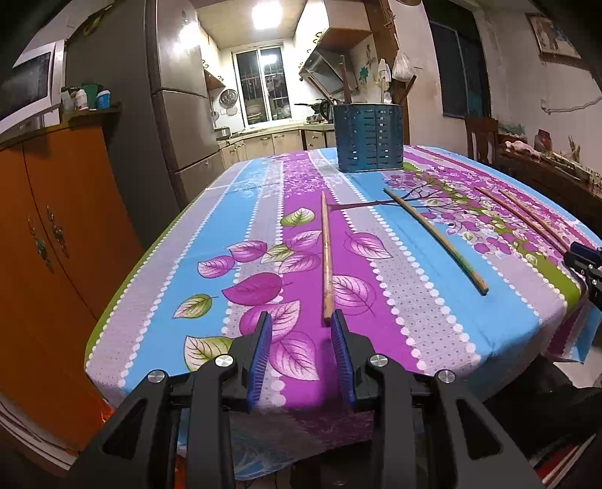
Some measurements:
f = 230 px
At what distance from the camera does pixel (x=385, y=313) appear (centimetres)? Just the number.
14.6
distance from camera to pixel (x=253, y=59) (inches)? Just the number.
102.6
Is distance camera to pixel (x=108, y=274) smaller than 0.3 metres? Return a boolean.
false
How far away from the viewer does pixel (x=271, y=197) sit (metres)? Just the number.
0.373
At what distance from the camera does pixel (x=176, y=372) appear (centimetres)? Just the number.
12.4
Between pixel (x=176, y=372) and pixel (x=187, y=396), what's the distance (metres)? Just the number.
0.080
